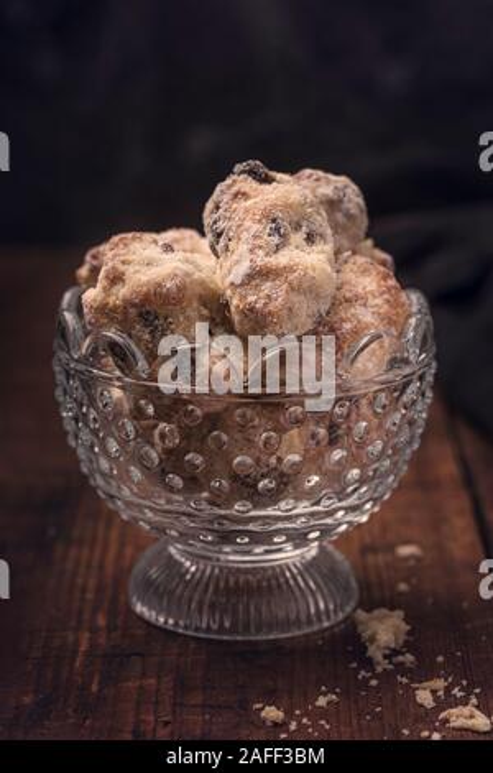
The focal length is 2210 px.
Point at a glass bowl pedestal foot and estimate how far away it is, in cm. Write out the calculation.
Location: (242, 591)
Edges: (130, 589), (357, 592)
Apparent span = sqrt((357 - 130)^2 + (592 - 589)^2) = 227 px
True span: about 7.3 cm
Depth = focal length * true span / apparent span = 2210 * 7.3 / 227 = 71.1 cm
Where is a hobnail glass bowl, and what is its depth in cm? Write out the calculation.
Location: (239, 479)
Edges: (78, 453), (383, 499)
Apparent span = sqrt((383 - 78)^2 + (499 - 453)^2) = 308 px
True span: about 9.5 cm
Depth = focal length * true span / apparent span = 2210 * 9.5 / 308 = 68.2 cm
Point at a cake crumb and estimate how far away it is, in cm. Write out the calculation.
Location: (382, 634)
Edges: (380, 607), (383, 670)
Apparent span = sqrt((383 - 380)^2 + (670 - 607)^2) = 63 px
True span: about 2.0 cm
Depth = focal length * true span / apparent span = 2210 * 2.0 / 63 = 70.2 cm
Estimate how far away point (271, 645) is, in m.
0.691
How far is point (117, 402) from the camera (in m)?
0.681
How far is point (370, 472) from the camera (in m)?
0.688
